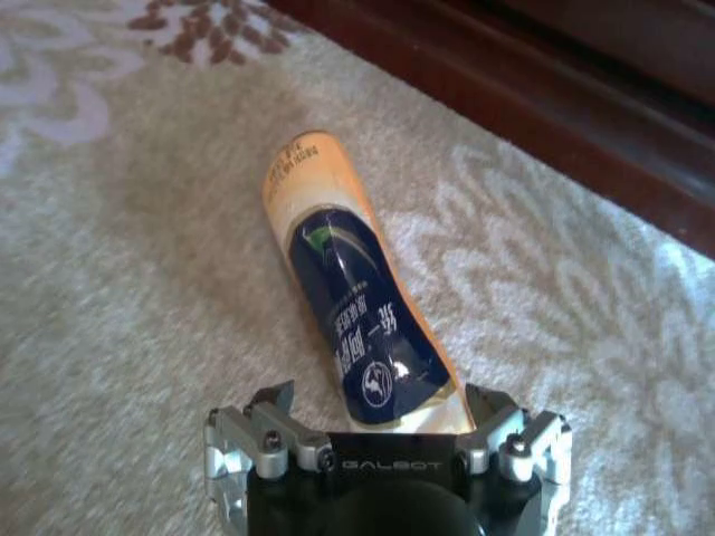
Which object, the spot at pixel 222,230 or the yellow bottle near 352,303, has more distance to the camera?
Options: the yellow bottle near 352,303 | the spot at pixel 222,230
the spot at pixel 222,230

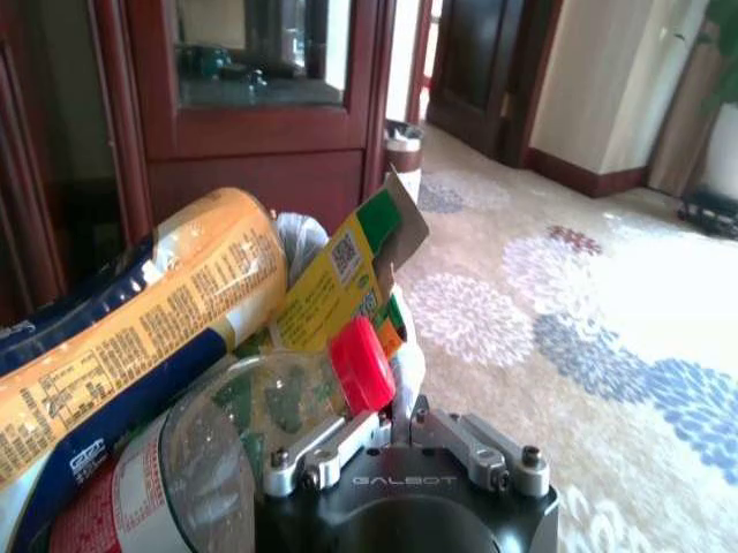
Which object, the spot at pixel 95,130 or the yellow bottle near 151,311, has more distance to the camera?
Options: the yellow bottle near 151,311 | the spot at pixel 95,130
the spot at pixel 95,130

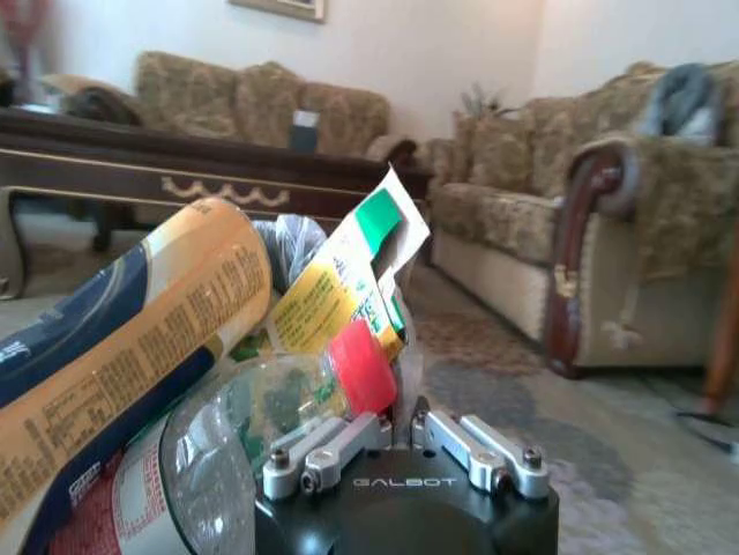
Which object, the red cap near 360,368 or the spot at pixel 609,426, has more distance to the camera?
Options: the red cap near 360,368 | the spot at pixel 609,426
the spot at pixel 609,426

